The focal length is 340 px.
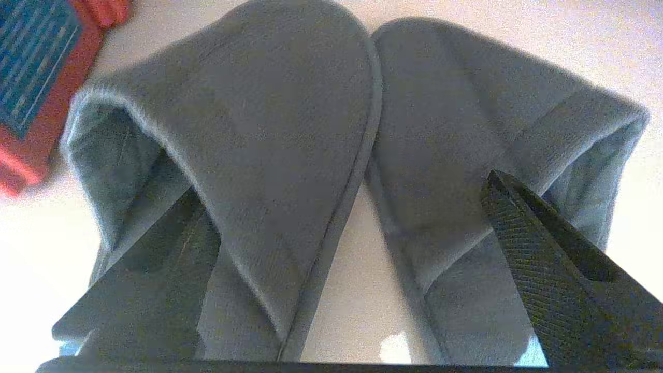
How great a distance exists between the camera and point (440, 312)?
14.6cm

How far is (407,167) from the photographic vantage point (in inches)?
6.69

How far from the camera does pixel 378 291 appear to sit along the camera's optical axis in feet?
0.529

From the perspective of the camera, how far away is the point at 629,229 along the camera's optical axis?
19.0 centimetres

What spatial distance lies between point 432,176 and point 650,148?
0.163m

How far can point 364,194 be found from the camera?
0.173m

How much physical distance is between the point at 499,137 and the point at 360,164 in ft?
0.211

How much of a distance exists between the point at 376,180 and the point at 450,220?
4.2 centimetres

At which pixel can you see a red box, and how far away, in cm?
(36,77), 15.4 cm

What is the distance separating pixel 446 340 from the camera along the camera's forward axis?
0.142 m

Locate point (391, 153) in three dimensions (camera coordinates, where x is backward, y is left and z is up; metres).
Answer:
(-0.175, -0.031, 0.020)

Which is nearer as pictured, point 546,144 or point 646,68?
point 546,144

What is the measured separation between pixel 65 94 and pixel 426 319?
211mm

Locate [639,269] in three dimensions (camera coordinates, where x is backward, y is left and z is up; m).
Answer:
(-0.181, -0.168, -0.043)

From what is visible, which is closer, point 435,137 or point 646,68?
point 435,137

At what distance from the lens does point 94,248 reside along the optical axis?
15.7cm

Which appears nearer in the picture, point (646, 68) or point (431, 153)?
point (431, 153)

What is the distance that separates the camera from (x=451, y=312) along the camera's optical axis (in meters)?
0.144
